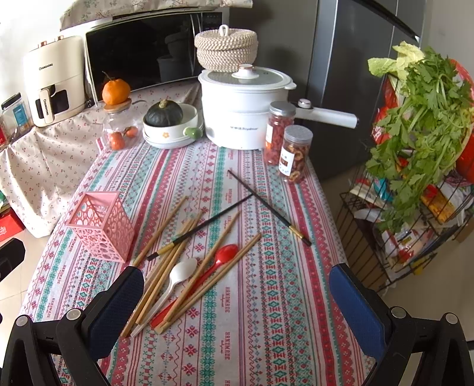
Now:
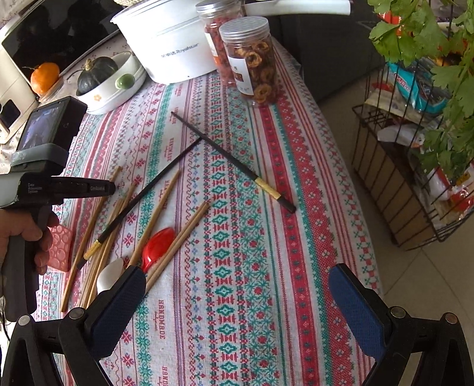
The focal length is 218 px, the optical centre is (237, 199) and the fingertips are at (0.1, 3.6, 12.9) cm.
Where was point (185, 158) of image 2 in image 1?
[241, 204]
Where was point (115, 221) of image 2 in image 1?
[187, 233]
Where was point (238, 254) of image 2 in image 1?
[279, 263]
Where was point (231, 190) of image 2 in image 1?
[274, 229]
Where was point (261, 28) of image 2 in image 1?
[308, 139]
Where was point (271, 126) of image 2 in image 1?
[296, 197]
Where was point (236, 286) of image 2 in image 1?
[278, 280]
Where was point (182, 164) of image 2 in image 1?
[239, 207]
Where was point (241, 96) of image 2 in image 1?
[278, 173]
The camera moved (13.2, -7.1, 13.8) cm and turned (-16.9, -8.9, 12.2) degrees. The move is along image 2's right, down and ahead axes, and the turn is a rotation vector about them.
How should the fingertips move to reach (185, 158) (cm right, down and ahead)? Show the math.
Match in image 1: (241, 204)
Lens distortion: small
Corrected for the turn = (241, 204) rotated by (16.9, 8.9, -12.2) degrees = (270, 133)
Parallax in x = 270 - 185 = 85 px
Pixels from centre = 270 - 237 = 33 px
Depth = (focal length * move right - pixels from centre * move ahead) / parallax = (218 * 13.2 - 33 * 13.8) / 85 = (2877.6 - 455.4) / 85 = 2422.2 / 85 = 28.5 cm
Right of the camera ≈ -7.1 cm
Down from the camera ≈ -5.6 cm
From the fingertips = (right, down, depth) - fingertips = (-7.1, -5.6, 28.5) - (0.1, 3.6, 12.9) = (-7.2, -9.2, 15.6) cm
Would the fingertips close on that exact spot? no
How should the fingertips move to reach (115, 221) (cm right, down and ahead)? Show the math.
Match in image 1: (187, 233)
Lens distortion: too large to triangulate
Depth by eye ≈ 24.4 cm
Right of the camera ≈ -15.5 cm
Down from the camera ≈ 2.7 cm
From the fingertips = (right, down, depth) - fingertips = (-15.5, 2.7, 24.4) - (0.1, 3.6, 12.9) = (-15.6, -0.9, 11.5) cm
Would the fingertips close on that exact spot? no
